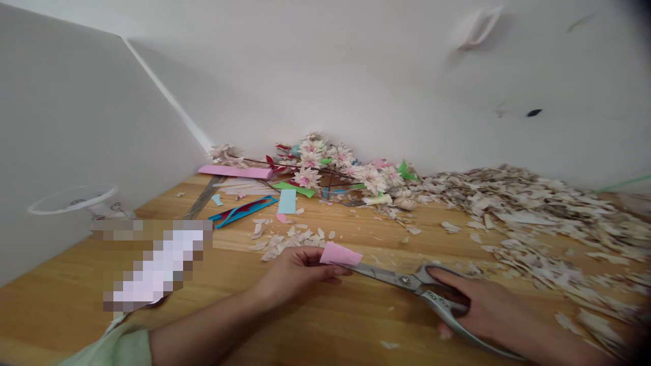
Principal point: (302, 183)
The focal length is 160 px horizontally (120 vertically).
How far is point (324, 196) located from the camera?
0.416m

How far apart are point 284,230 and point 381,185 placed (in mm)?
252

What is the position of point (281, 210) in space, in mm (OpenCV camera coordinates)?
(-50, 86, 386)

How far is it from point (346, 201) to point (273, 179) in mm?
239

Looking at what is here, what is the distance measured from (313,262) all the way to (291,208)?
18.3 cm

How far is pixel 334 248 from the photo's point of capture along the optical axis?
0.659 feet

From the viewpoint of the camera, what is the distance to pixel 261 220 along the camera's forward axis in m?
0.352

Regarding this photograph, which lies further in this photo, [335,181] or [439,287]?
[335,181]

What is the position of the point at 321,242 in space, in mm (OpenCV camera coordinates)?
(36, 147, 301)

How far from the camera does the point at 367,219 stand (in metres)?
0.363

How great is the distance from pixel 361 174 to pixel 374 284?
0.852 feet

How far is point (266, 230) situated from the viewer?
1.079 feet

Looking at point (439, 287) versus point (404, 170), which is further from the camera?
point (404, 170)

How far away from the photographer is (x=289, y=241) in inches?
11.88

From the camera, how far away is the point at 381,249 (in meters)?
0.295

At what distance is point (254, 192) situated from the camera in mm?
440

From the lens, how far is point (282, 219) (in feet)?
1.174

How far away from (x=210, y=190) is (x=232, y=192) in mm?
69

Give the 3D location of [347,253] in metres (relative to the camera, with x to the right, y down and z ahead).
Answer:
(0.055, 0.113, 0.196)

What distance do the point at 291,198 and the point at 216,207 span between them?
185mm
